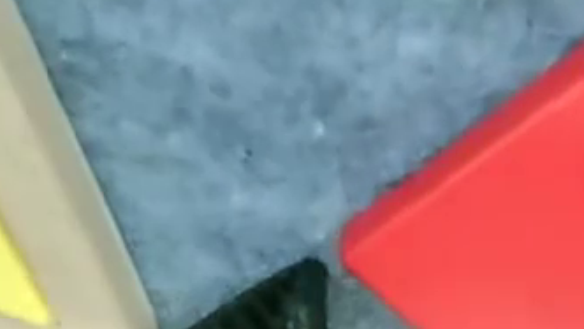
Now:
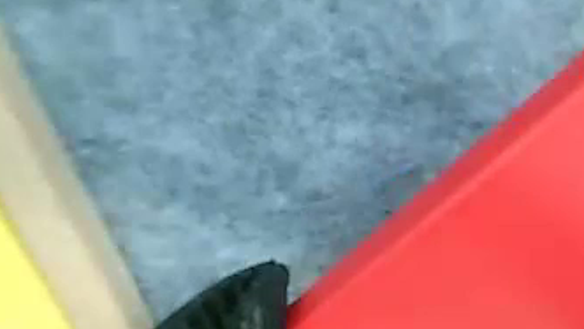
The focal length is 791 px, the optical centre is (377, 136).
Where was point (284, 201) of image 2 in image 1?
[322, 131]
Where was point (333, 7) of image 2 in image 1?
out of view
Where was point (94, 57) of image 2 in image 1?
out of view
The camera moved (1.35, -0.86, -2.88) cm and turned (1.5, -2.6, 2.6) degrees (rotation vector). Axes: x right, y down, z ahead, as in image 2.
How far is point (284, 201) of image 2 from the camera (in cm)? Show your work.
In image 1: (322, 131)
Lens distortion: small
With the camera's turn undone = (322, 131) rotated by (-1.5, 2.6, -2.6) degrees = (358, 153)
Parallax in x = 358 - 284 = 74 px
Pixels from centre = 358 - 377 = -19 px
Depth = (focal length * move right - pixels from centre * move ahead) / parallax = (791 * 1.35 - (-19) * (-2.88)) / 74 = (1067.85 - 54.72) / 74 = 1013.13 / 74 = 13.7 cm
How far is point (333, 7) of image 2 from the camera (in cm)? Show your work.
In image 1: out of view, so can't triangulate
Estimated depth: about 12.2 cm
